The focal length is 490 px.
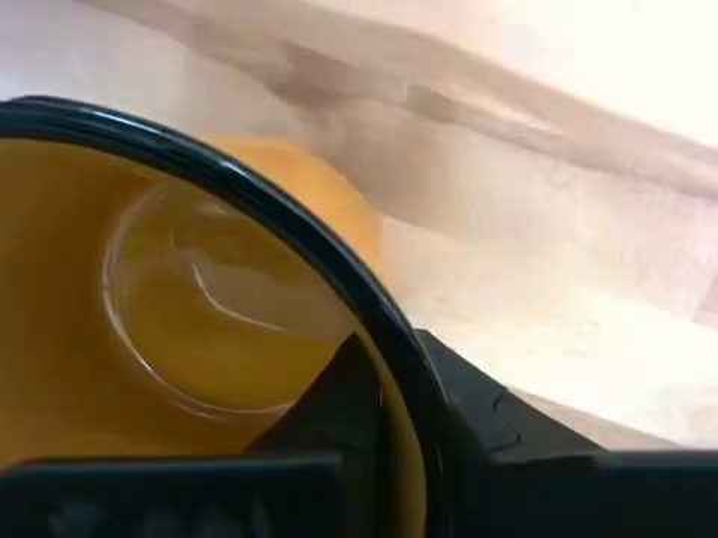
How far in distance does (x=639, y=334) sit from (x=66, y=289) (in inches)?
7.34

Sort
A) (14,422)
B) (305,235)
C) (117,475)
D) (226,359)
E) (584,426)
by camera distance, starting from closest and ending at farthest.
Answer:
(117,475)
(305,235)
(14,422)
(226,359)
(584,426)

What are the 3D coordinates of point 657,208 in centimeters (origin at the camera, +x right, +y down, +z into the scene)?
(10.0, -2.0, 16.3)

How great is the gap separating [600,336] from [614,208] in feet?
0.150

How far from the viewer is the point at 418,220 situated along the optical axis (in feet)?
0.557

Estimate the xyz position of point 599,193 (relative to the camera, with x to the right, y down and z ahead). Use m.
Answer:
(0.081, -0.025, 0.164)

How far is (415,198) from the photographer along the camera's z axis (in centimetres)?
16.8

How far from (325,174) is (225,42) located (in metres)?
0.054

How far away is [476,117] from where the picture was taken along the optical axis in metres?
0.161

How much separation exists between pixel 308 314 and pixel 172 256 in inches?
1.74

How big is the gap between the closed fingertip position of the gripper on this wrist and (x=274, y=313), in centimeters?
5.3

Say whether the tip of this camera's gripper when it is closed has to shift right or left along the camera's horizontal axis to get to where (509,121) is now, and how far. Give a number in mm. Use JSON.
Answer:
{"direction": "right", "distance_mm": 39}

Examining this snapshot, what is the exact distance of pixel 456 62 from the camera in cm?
15.8

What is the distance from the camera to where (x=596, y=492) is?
40mm

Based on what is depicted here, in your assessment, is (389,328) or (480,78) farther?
(480,78)

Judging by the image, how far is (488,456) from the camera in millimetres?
61

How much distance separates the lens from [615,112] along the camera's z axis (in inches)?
6.21

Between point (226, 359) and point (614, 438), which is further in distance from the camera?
point (614, 438)

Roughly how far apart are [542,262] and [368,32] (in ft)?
0.317

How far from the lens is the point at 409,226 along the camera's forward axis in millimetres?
170

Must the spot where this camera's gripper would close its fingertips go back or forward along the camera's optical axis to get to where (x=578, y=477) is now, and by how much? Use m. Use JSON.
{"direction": "back", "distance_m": 0.067}

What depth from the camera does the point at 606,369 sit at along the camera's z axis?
17.6 centimetres

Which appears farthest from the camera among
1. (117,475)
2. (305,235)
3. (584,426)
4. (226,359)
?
(584,426)

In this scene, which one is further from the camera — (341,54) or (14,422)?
(341,54)

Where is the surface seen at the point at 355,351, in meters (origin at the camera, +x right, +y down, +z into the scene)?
(-0.001, 0.016, 0.092)

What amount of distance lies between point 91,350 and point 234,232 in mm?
54

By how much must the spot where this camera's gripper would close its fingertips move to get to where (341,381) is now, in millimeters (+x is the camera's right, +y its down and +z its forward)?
(-13, -1, -31)
